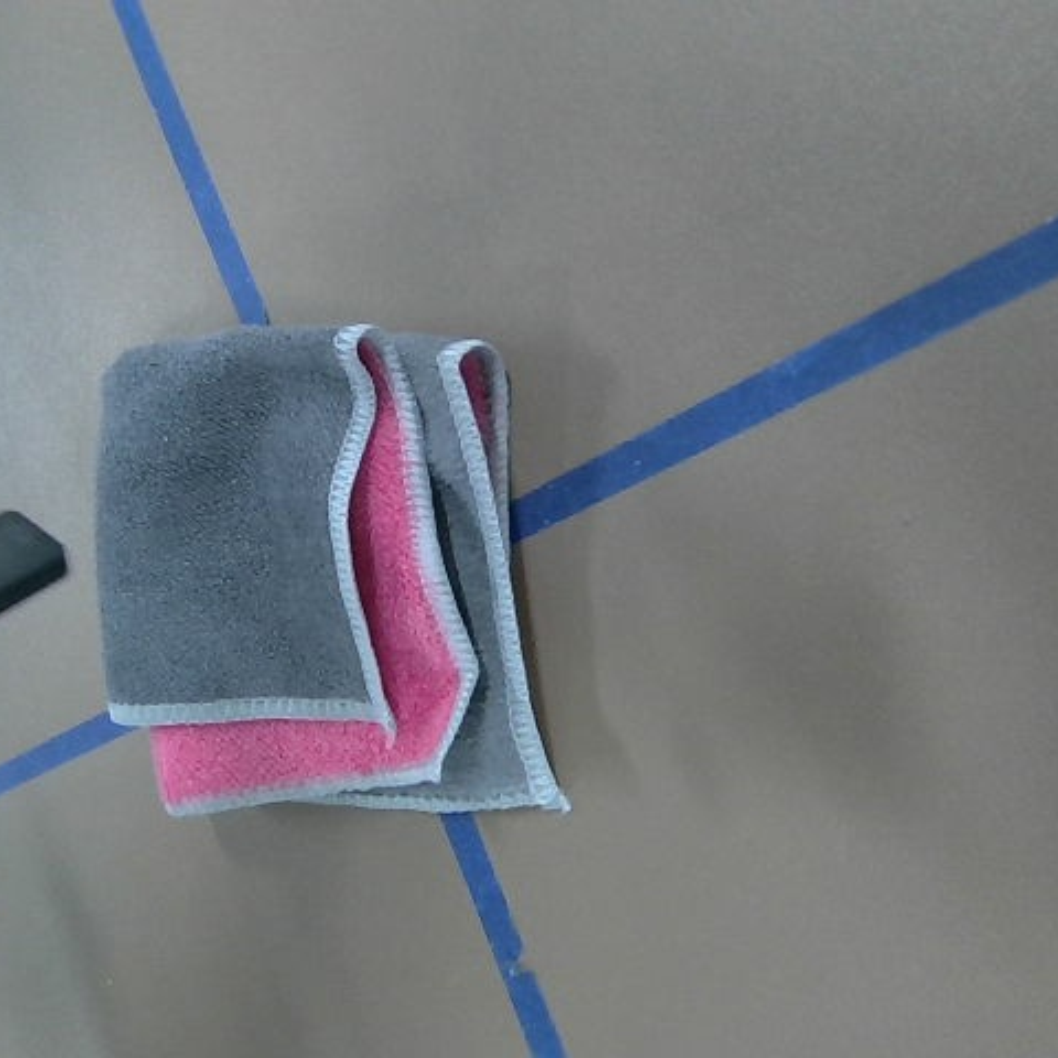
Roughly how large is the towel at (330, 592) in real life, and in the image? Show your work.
Physical size ≈ 12.9 cm
Opposite edges: (325, 332), (335, 803)
Size in pixels = sqrt((335 - 325)^2 + (803 - 332)^2) = 471 px
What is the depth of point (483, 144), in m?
0.25
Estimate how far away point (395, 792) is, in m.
0.28
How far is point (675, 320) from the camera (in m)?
0.23
